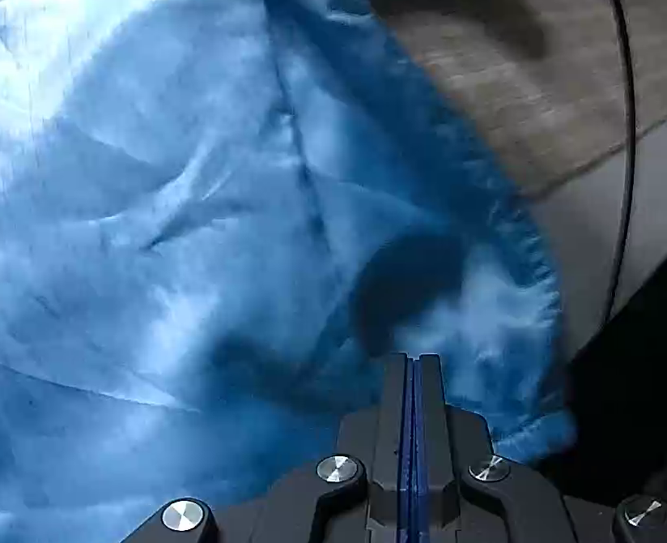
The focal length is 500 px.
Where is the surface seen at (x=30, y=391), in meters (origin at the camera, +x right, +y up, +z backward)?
(-0.094, -0.037, -0.130)

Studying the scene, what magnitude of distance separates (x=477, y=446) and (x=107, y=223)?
12.9 centimetres

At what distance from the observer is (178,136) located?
0.16 m

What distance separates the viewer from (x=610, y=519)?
2.56 inches

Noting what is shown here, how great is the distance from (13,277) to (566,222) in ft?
0.77

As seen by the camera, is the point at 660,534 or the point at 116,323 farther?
the point at 116,323

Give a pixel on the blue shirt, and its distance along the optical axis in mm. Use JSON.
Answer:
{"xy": [99, 143], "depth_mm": 157}

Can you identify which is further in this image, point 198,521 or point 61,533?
point 61,533

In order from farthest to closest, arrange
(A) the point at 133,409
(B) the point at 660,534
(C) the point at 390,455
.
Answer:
(A) the point at 133,409 → (C) the point at 390,455 → (B) the point at 660,534

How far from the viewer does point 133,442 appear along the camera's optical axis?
126 millimetres

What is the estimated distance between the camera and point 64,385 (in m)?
0.13

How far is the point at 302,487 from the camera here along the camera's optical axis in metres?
0.08

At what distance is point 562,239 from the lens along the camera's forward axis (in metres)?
0.22

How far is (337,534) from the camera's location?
72 mm

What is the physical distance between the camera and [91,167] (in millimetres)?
155

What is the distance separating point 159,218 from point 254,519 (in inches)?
4.14

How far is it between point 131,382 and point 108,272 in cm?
3.5

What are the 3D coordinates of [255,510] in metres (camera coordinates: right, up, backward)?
(-0.014, -0.040, -0.077)
